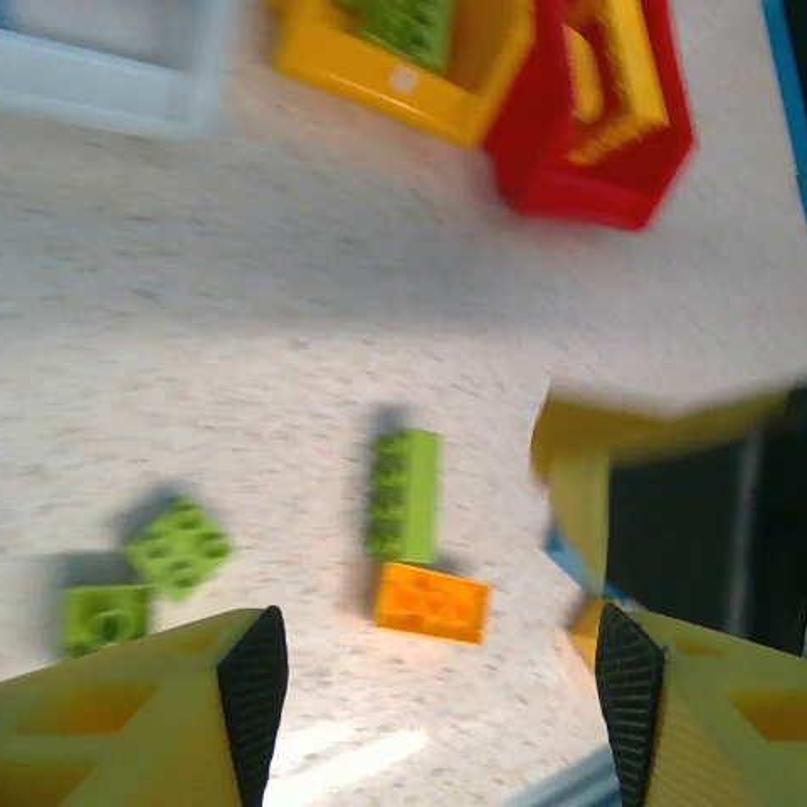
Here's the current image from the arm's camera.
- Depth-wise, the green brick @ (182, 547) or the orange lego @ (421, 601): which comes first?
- the green brick
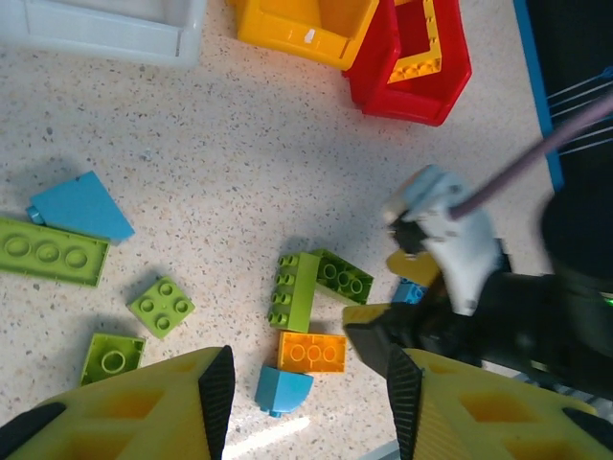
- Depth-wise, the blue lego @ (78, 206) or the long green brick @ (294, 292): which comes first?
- the blue lego
